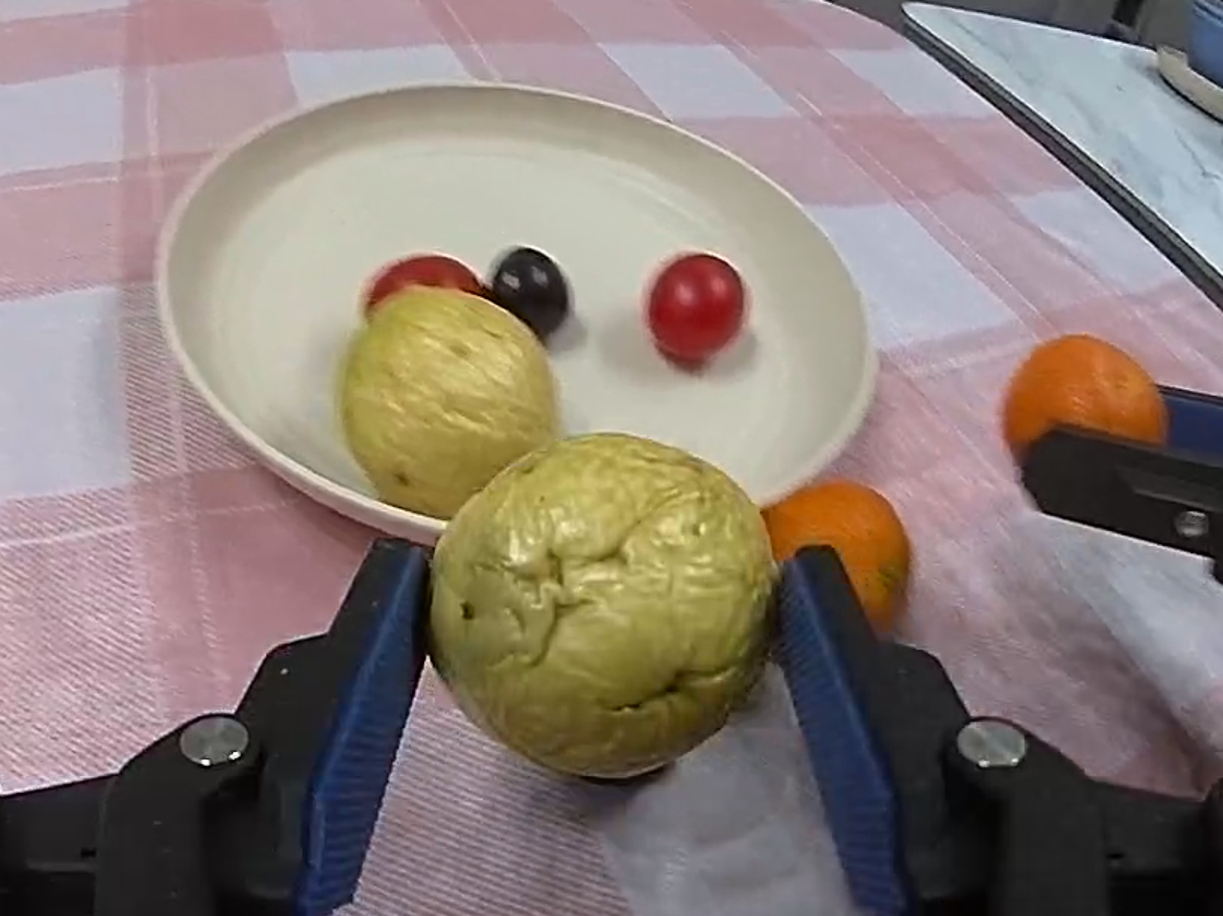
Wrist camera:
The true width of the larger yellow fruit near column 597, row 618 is 43 mm.
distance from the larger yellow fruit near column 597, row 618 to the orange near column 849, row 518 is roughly 95 mm
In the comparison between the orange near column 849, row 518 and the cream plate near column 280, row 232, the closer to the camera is the orange.
